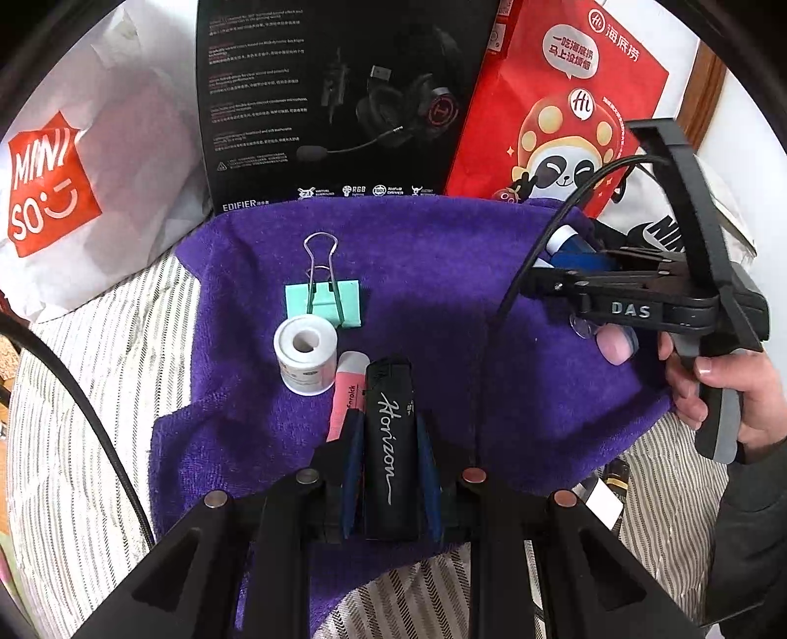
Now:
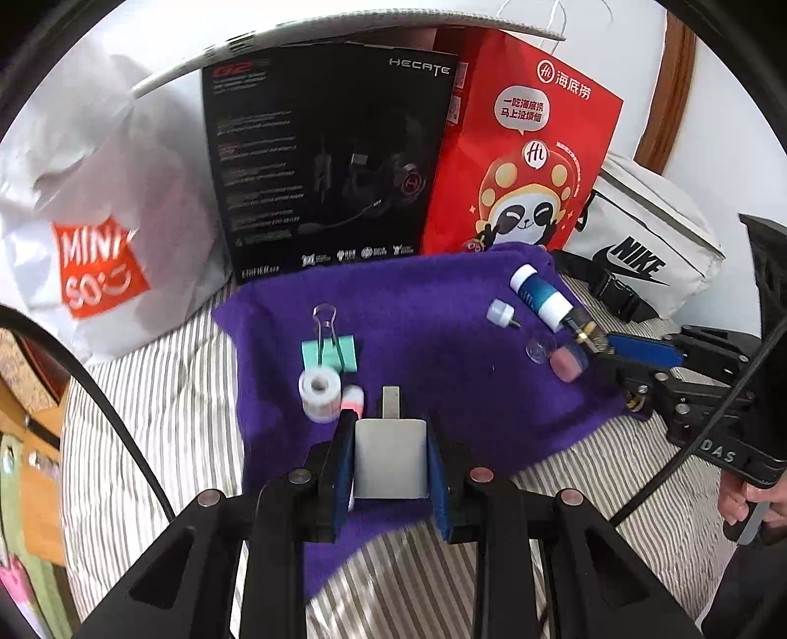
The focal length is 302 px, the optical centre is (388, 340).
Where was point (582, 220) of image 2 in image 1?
[619, 191]
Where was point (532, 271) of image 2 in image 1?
[573, 233]
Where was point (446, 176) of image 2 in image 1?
[483, 108]
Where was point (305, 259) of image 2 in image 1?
[302, 193]
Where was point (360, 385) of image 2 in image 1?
[364, 352]
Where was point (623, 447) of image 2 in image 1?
[670, 447]
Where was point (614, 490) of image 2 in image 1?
[659, 502]
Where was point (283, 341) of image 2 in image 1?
[262, 285]
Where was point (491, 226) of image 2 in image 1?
[528, 176]
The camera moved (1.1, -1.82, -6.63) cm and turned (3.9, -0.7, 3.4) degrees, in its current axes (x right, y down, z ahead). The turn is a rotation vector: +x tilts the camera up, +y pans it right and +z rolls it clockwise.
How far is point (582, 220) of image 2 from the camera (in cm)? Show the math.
In image 1: (619, 191)
Lens distortion: too large to triangulate
Estimated depth ≈ 34.6 cm
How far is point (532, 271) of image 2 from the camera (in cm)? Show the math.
In image 1: (573, 233)
Lens distortion: too large to triangulate
Estimated depth ≈ 29.9 cm
